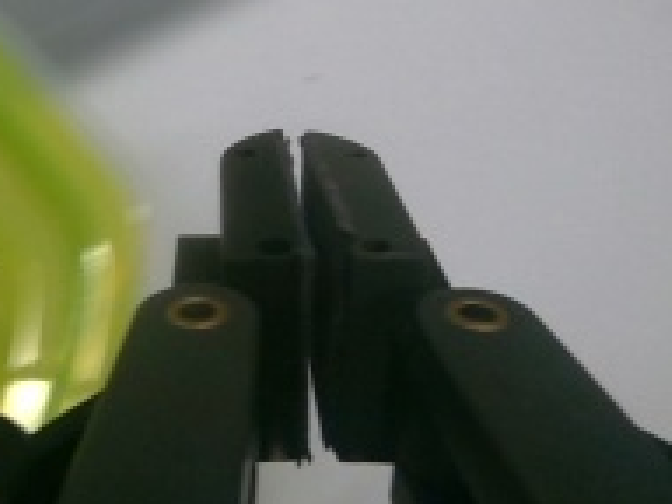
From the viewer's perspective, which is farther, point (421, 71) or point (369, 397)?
point (421, 71)

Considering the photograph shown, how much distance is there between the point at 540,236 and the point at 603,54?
2.81 inches

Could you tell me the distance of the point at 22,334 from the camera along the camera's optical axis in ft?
0.486

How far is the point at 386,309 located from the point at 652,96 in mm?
175

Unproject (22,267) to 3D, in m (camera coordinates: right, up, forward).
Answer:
(-0.067, -0.003, 0.156)

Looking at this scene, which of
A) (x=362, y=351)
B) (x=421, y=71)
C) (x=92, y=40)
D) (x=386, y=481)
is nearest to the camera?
(x=362, y=351)

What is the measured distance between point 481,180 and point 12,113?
0.117 meters

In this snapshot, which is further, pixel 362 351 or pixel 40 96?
pixel 40 96

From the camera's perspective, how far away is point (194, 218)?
17.2 centimetres

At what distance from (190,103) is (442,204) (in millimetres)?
67

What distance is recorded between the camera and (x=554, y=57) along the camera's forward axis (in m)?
0.227

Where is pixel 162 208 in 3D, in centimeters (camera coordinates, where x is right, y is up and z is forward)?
(-4.0, 1.0, 17.1)

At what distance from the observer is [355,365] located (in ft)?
0.285

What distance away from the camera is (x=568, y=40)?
0.231 metres

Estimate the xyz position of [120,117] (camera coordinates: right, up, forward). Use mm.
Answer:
(-52, 33, 178)

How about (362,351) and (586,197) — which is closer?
(362,351)

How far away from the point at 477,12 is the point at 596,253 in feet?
0.263

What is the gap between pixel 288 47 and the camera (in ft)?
0.663

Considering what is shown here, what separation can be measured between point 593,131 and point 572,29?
0.122ft

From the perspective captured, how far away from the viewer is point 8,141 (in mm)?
166

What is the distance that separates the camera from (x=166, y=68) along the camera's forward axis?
0.619 feet

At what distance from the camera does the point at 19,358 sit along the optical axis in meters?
0.145

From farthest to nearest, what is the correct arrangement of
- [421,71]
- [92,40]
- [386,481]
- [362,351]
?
[421,71] > [92,40] > [386,481] > [362,351]
